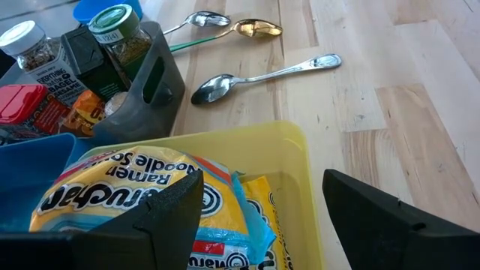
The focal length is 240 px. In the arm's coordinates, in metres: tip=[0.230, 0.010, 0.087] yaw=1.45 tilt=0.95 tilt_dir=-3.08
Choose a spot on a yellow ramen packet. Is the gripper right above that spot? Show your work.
Yellow ramen packet: pixel (282, 259)
Spot straight below the gripper: (286, 230)
Error right in the picture ≈ -0.003 m
Error up in the picture ≈ -0.024 m
Picture right, in the arm's axes = (cos(yaw), sin(yaw)) = (cos(1.45), sin(1.45)) = (0.121, 0.993)
Picture up, in the arm's axes = (-sin(yaw), cos(yaw)) = (-0.993, 0.121)
Move = error right × picture right + error up × picture up = -0.003 × (0.121, 0.993) + (-0.024) × (-0.993, 0.121) = (0.023, -0.006) m
Goal = tip + move = (0.230, 0.010) + (0.023, -0.006) = (0.253, 0.004) m
Length of the move = √(0.023² + (-0.006)²) = 0.024 m
Lined up (within 0.02 m)? 0.024 ≥ 0.02, so no
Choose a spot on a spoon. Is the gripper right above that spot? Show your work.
Spoon: pixel (214, 89)
Spot straight below the gripper: (286, 230)
Error right in the picture ≈ -0.070 m
Error up in the picture ≈ 0.163 m
Picture right, in the arm's axes = (cos(yaw), sin(yaw)) = (cos(1.45), sin(1.45)) = (0.121, 0.993)
Picture up, in the arm's axes = (-sin(yaw), cos(yaw)) = (-0.993, 0.121)
Move = error right × picture right + error up × picture up = -0.070 × (0.121, 0.993) + 0.163 × (-0.993, 0.121) = (-0.170, -0.050) m
Goal = tip + move = (0.230, 0.010) + (-0.170, -0.050) = (0.060, -0.040) m
Length of the move = √((-0.170)² + (-0.050)²) = 0.177 m
Lined up (within 0.02 m)? 0.177 ≥ 0.02, so no
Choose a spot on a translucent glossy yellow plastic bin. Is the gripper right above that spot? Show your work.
Translucent glossy yellow plastic bin: pixel (259, 149)
Spot straight below the gripper: (286, 230)
Error right in the picture ≈ -0.014 m
Error up in the picture ≈ 0.055 m
Picture right, in the arm's axes = (cos(yaw), sin(yaw)) = (cos(1.45), sin(1.45)) = (0.121, 0.993)
Picture up, in the arm's axes = (-sin(yaw), cos(yaw)) = (-0.993, 0.121)
Move = error right × picture right + error up × picture up = -0.014 × (0.121, 0.993) + 0.055 × (-0.993, 0.121) = (-0.056, -0.007) m
Goal = tip + move = (0.230, 0.010) + (-0.056, -0.007) = (0.174, 0.003) m
Length of the move = √((-0.056)² + (-0.007)²) = 0.056 m
Lined up (within 0.02 m)? 0.056 ≥ 0.02, so no
